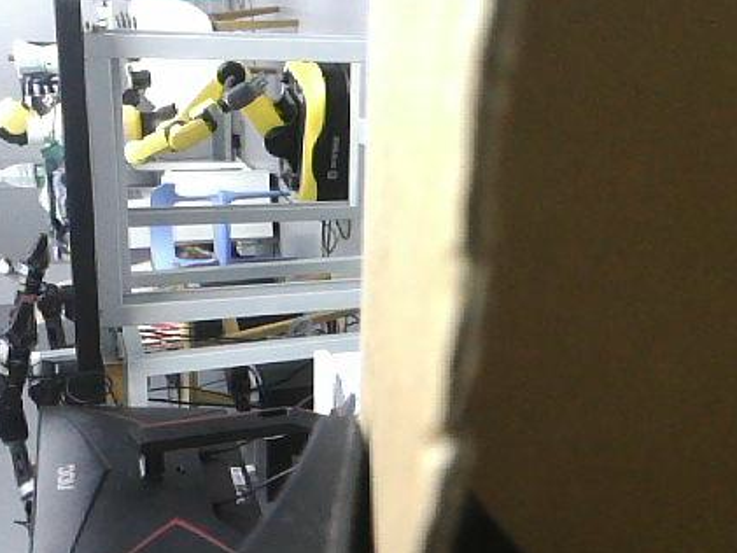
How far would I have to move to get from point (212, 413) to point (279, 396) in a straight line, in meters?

0.702 meters

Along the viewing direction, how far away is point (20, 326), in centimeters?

198.8 centimeters

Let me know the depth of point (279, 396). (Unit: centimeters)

232.7 centimeters

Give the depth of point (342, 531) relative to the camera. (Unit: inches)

3.4 inches

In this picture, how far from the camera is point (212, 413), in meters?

1.629 meters

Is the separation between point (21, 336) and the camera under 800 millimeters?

no

